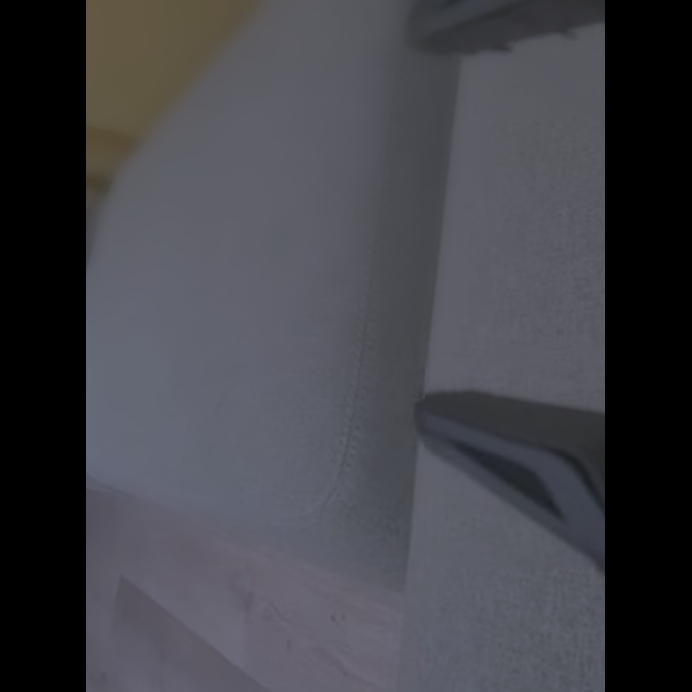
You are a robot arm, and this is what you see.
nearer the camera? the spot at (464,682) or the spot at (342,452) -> The spot at (464,682).
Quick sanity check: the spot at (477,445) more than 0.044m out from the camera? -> Yes.
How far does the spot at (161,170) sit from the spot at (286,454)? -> 0.626m.
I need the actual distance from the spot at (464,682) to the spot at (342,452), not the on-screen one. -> 0.233m.
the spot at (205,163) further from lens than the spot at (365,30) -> Yes.
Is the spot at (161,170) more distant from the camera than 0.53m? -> Yes.
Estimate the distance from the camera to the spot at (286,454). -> 0.626m.
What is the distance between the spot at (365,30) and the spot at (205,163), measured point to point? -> 0.325m.
